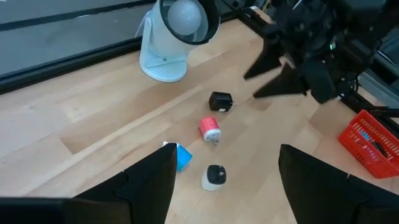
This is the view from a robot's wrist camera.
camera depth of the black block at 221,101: 47 cm.
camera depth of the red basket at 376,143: 58 cm.
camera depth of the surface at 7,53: 142 cm.
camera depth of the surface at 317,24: 30 cm.
